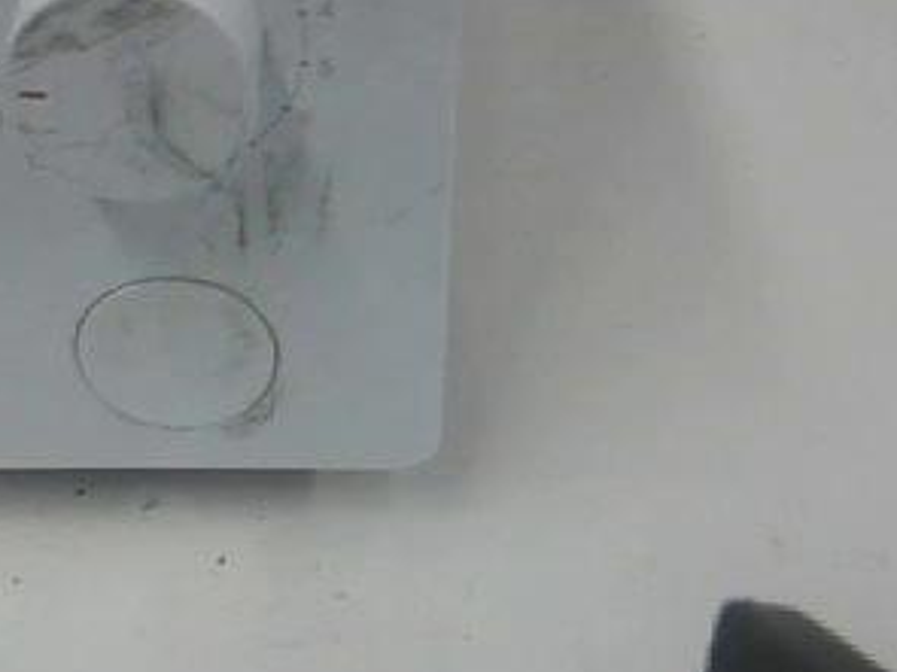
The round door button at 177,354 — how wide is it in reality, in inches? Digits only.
1.4
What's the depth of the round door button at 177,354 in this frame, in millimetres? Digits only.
264
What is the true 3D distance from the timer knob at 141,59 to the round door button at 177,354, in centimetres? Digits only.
7.0
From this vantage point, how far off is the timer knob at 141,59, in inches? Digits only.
8.2
